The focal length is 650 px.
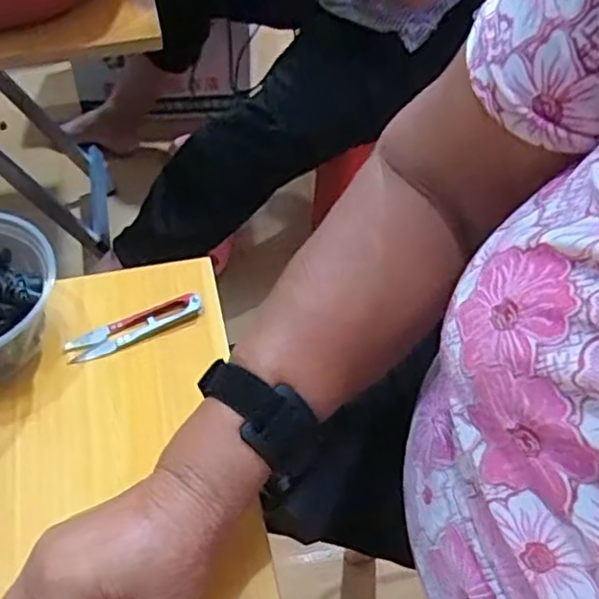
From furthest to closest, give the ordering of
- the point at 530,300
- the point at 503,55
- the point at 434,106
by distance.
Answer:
the point at 434,106 → the point at 503,55 → the point at 530,300

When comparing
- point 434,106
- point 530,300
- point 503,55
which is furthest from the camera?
point 434,106

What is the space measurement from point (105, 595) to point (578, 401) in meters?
0.203

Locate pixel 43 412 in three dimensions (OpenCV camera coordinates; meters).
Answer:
(-0.171, 0.077, 0.405)

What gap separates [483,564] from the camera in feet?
0.948

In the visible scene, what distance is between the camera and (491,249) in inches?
11.01

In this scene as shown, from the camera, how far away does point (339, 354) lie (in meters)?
0.335

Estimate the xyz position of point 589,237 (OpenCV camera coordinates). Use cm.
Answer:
(9.0, -1.6, 22.8)

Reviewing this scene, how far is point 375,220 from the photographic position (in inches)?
13.52

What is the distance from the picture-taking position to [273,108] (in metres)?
0.940

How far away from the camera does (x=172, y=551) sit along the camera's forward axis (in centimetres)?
28.0

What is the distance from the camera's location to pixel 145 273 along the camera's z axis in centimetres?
49.8

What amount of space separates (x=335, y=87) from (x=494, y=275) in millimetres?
713

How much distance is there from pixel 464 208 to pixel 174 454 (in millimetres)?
185

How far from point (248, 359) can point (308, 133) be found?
0.654m

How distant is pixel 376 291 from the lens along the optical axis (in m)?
0.338

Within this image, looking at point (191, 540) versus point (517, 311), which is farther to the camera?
point (191, 540)

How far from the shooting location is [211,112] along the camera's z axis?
57.12 inches

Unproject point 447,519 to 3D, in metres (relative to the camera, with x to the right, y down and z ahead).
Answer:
(0.072, 0.112, 0.320)

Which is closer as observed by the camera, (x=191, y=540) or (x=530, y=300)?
(x=530, y=300)

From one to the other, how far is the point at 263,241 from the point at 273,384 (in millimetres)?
916

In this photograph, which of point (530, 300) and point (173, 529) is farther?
point (173, 529)

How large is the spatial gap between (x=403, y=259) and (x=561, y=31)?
11.6 cm
